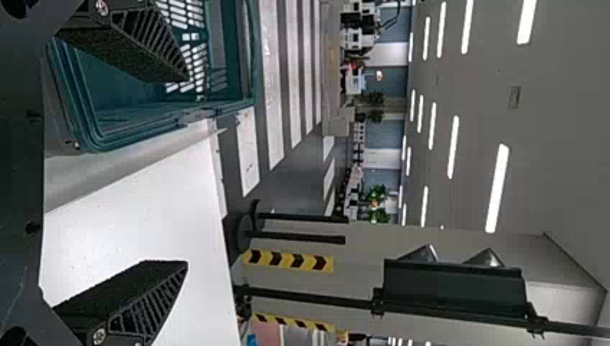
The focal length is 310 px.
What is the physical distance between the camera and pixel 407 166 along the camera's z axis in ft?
40.395

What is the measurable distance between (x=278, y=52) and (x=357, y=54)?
7.056 m

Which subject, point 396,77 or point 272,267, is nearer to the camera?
point 272,267

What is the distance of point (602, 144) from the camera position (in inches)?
87.29

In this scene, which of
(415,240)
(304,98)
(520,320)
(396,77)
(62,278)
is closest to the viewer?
(62,278)

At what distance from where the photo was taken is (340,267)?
8.366 ft

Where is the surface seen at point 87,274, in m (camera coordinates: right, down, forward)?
(-0.261, 0.124, 0.371)

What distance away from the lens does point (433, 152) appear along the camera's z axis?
794.2 centimetres

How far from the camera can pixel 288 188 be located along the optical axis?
13.611 feet

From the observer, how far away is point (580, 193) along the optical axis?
7.936ft

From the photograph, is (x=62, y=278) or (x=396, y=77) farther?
(x=396, y=77)

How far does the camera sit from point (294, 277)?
2.661 m

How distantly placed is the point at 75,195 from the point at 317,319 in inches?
106.98

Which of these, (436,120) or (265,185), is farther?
(436,120)

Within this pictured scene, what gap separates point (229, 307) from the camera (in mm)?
757

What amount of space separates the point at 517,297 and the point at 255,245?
76.71 inches

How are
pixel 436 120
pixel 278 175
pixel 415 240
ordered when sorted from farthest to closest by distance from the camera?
pixel 436 120, pixel 278 175, pixel 415 240

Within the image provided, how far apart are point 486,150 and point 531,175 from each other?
1.322m

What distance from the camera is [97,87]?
377 millimetres

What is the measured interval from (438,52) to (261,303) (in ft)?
25.144

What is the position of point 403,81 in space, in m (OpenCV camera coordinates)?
(4.154, -3.803, 13.151)

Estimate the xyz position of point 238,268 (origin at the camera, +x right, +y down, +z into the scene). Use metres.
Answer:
(-0.566, 0.822, 2.632)

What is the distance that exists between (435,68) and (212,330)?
879.0 cm
